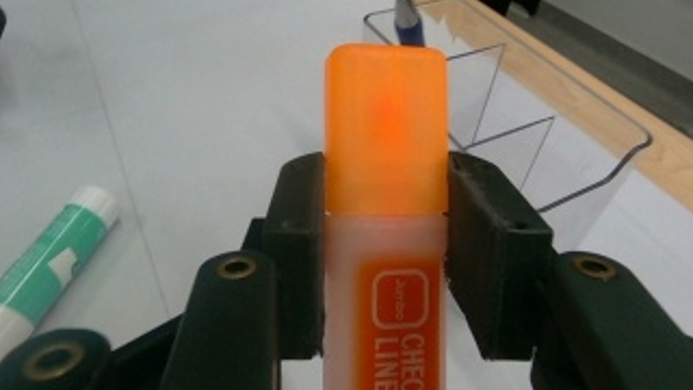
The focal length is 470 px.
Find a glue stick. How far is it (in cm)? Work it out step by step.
Pixel: (31, 274)
Edges: (11, 266), (52, 304)
Apparent size = √((52 - 11)² + (304 - 266)²) = 56 px
Real size ≈ 2.5 cm
Distance = focal length × real size / apparent size = 470 × 2.5 / 56 = 21.0 cm
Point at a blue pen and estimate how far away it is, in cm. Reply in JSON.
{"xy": [408, 16], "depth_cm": 18.8}
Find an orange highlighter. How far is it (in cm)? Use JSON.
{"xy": [386, 176], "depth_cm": 9.5}
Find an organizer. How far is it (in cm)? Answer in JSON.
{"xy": [546, 139], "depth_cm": 22.3}
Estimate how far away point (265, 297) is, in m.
0.064
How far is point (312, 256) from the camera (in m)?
0.074
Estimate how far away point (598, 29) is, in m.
1.637
